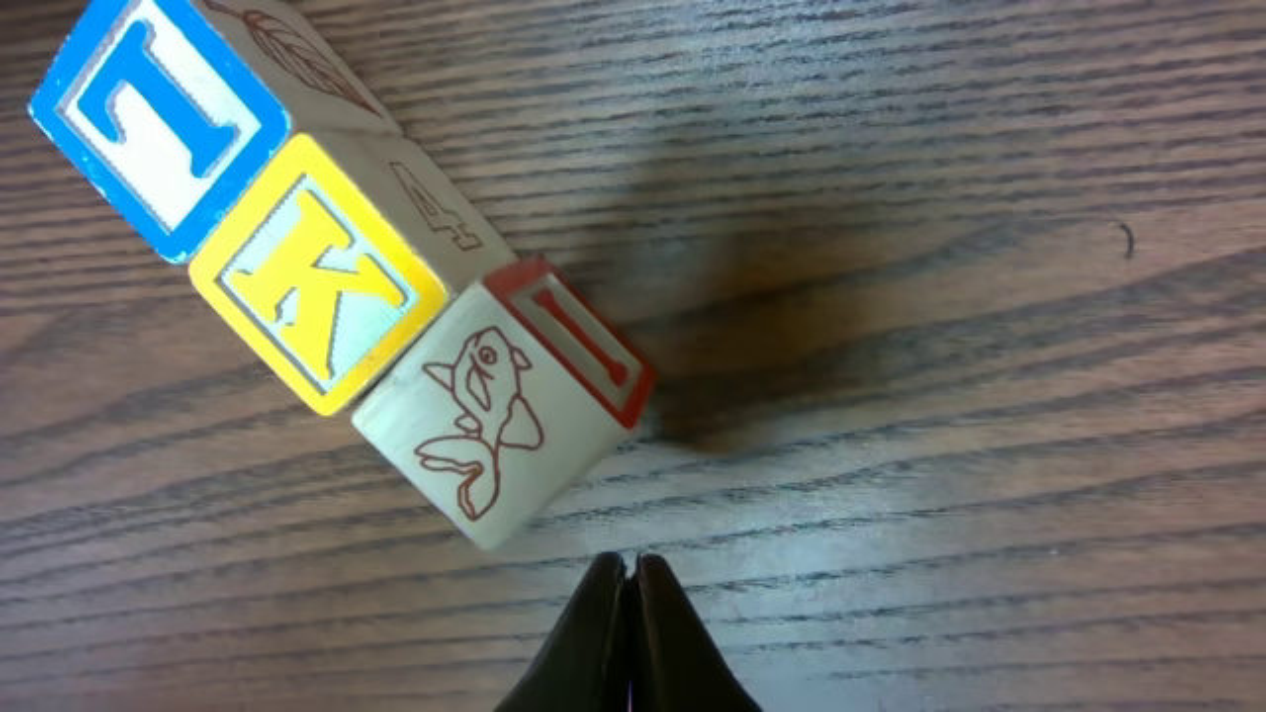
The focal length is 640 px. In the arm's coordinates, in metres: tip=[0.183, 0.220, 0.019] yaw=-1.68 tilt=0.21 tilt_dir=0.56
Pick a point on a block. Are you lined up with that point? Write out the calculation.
Block: at (507, 402)
Where the gripper would land: (647, 496)
Gap right in the image ≈ -0.016 m
Gap up in the image ≈ 0.028 m
Image right, in the arm's axes = (cos(yaw), sin(yaw)) = (cos(-1.68), sin(-1.68)) = (-0.109, -0.994)
Image up, in the arm's axes = (-sin(yaw), cos(yaw)) = (0.994, -0.109)
Move = gap right × image right + gap up × image up = -0.016 × (-0.109, -0.994) + 0.028 × (0.994, -0.109) = (0.030, 0.013) m
Goal = tip + move = (0.183, 0.220) + (0.030, 0.013) = (0.213, 0.233) m
Distance to move = √(0.030² + 0.013²) = 0.033 m
Lined up (within 0.02 m)? 0.033 ≥ 0.02, so no
